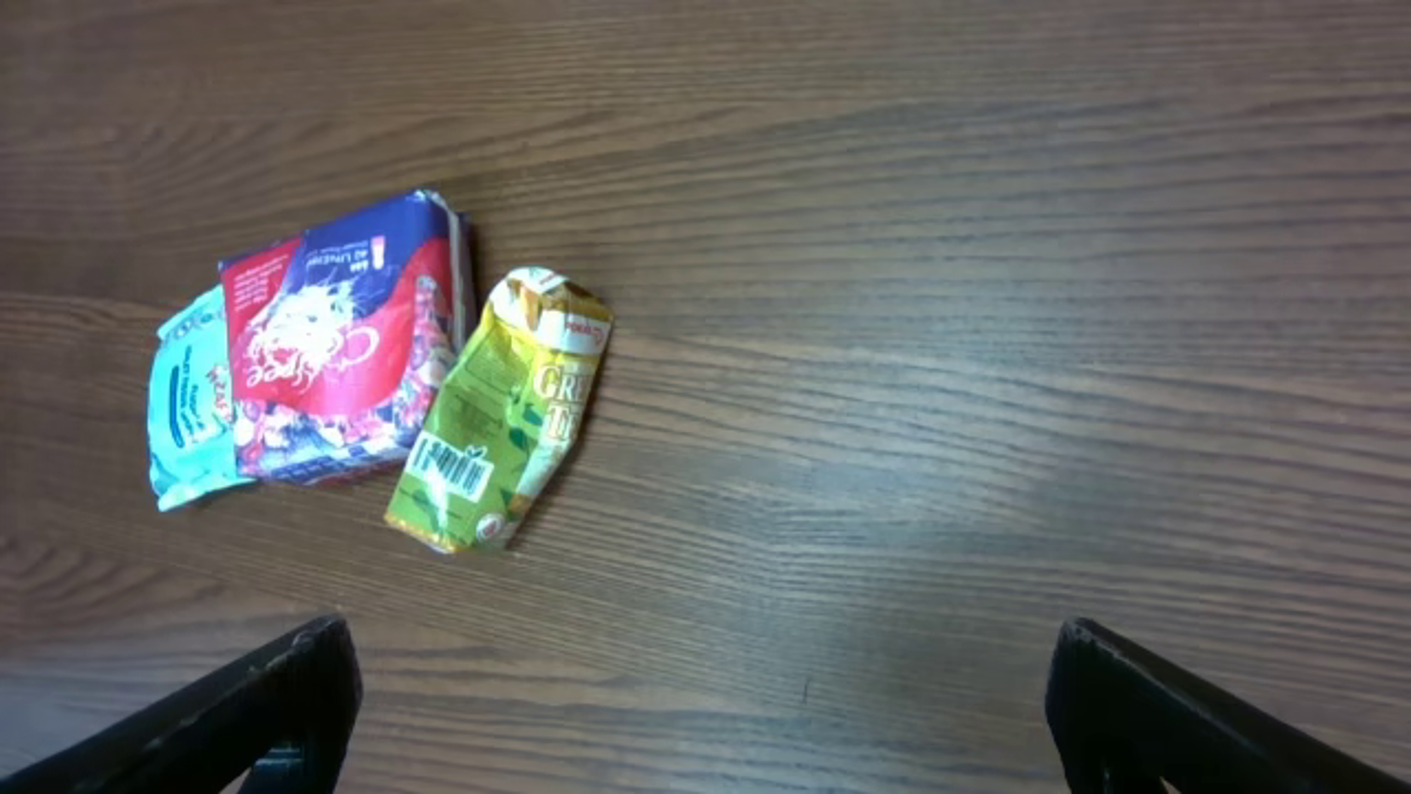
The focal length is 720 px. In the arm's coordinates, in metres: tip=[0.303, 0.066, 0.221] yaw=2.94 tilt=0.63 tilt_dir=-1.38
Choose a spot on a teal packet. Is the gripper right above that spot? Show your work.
Teal packet: pixel (188, 395)
Where the gripper would land: (837, 547)
Gap right in the picture: about -0.347 m
Gap up in the picture: about 0.073 m
Picture right, in the arm's axes = (cos(yaw), sin(yaw)) = (cos(2.94), sin(2.94)) = (-0.980, 0.200)
Picture up, in the arm's axes = (-sin(yaw), cos(yaw)) = (-0.200, -0.980)
Move = gap right * picture right + gap up * picture up = -0.347 * (-0.980, 0.200) + 0.073 * (-0.200, -0.980) = (0.325, -0.141) m
New position = tip + move = (0.303, 0.066) + (0.325, -0.141) = (0.628, -0.075) m
Distance to move = sqrt(0.325^2 + (-0.141)^2) = 0.354 m
Lined up (within 0.02 m)? 0.354 >= 0.02, so no
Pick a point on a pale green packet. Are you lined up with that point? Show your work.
Pale green packet: pixel (508, 411)
Where the gripper would land: (837, 547)
Gap right in the picture: about -0.148 m
Gap up in the picture: about 0.060 m
Picture right, in the arm's axes = (cos(yaw), sin(yaw)) = (cos(2.94), sin(2.94)) = (-0.980, 0.200)
Picture up, in the arm's axes = (-sin(yaw), cos(yaw)) = (-0.200, -0.980)
Move = gap right * picture right + gap up * picture up = -0.148 * (-0.980, 0.200) + 0.060 * (-0.200, -0.980) = (0.133, -0.088) m
New position = tip + move = (0.303, 0.066) + (0.133, -0.088) = (0.436, -0.022) m
Distance to move = sqrt(0.133^2 + (-0.088)^2) = 0.159 m
Lined up (within 0.02 m)? 0.159 >= 0.02, so no
